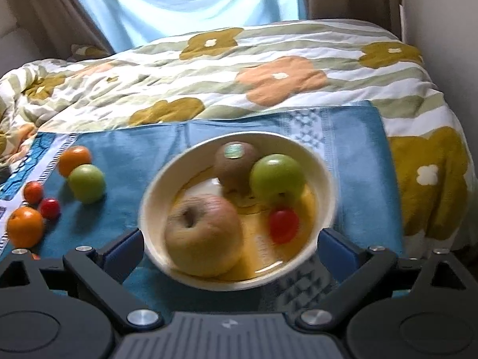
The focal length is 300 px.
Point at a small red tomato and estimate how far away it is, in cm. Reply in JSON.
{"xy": [283, 224], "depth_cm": 26.6}
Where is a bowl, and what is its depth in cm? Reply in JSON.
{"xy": [153, 195], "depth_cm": 32.4}
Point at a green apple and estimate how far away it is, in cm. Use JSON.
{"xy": [277, 176], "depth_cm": 27.8}
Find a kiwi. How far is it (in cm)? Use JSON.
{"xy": [234, 165], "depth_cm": 31.8}
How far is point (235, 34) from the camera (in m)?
1.200
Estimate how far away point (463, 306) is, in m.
0.049
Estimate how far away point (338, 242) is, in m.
0.110
